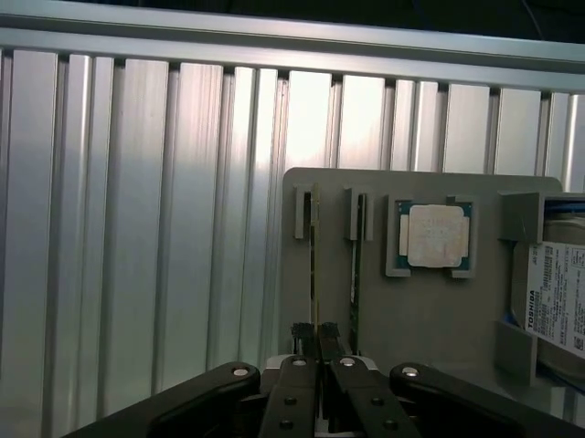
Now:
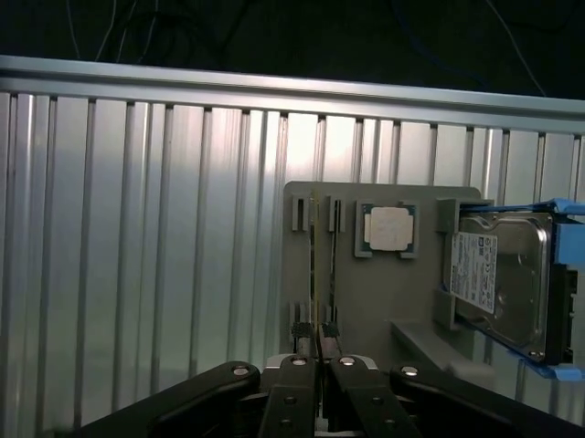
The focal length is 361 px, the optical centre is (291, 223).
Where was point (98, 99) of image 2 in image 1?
[16, 50]
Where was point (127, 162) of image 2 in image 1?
[59, 142]
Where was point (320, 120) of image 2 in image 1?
[334, 83]
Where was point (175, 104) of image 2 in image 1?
[127, 58]
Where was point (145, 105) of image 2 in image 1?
[85, 59]
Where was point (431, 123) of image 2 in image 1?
[492, 87]
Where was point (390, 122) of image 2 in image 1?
[434, 85]
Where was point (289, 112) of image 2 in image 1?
[290, 70]
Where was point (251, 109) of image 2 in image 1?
[237, 66]
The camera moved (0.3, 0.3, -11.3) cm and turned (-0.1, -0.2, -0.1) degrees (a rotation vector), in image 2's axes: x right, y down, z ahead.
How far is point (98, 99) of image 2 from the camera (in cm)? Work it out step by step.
Match in image 1: (16, 50)
Lens distortion: small
With the camera's turn undone = (16, 50) rotated by (0.1, 0.2, 0.1) degrees = (18, 49)
Shift in x = 18 - 98 = -80 px
Pixels from centre = 18 - 291 = -273 px
Depth = (focal length * move right - pixels from centre * move ahead) / shift = (361 * 0.3 - (-273) * (-11.3)) / (-80) = (108.3 - 3084.9) / (-80) = -2976.6 / (-80) = 37.2 cm
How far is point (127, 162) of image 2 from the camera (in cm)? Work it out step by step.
Match in image 1: (59, 142)
Lens distortion: small
With the camera's turn undone = (59, 142) rotated by (0.1, 0.2, 0.1) degrees = (61, 141)
Shift in x = 61 - 127 = -66 px
Pixels from centre = 61 - 291 = -230 px
Depth = (focal length * move right - pixels from centre * move ahead) / shift = (361 * 0.3 - (-230) * (-11.3)) / (-66) = (108.3 - 2599) / (-66) = -2490.7 / (-66) = 37.7 cm
